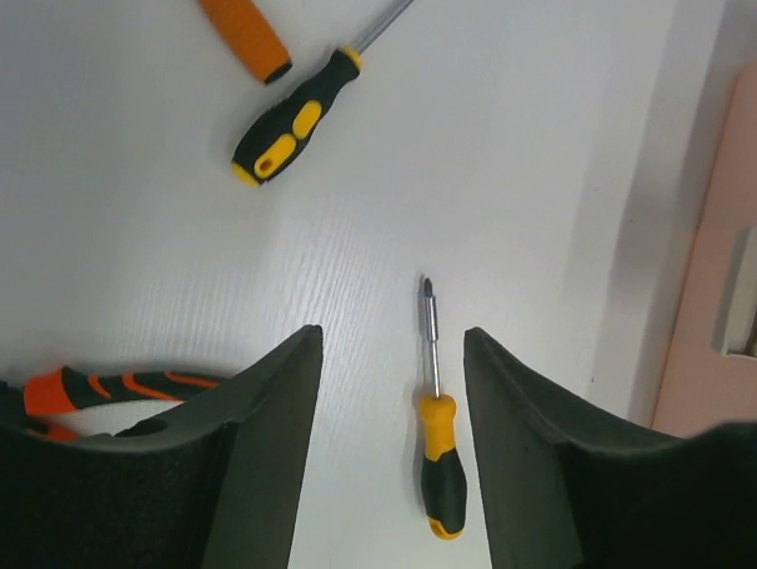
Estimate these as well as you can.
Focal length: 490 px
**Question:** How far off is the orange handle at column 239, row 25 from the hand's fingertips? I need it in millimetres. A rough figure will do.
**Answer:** 214

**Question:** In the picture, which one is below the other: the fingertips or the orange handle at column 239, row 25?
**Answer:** the fingertips

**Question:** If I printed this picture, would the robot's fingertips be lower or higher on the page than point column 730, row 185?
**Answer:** lower

